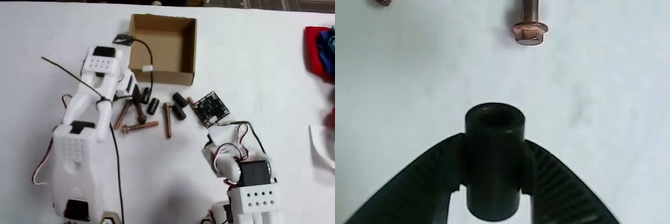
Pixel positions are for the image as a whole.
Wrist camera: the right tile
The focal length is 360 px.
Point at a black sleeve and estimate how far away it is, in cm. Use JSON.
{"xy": [495, 161], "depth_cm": 12.0}
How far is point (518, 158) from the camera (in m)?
0.124
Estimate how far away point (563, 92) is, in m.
0.216
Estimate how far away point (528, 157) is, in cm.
12.4
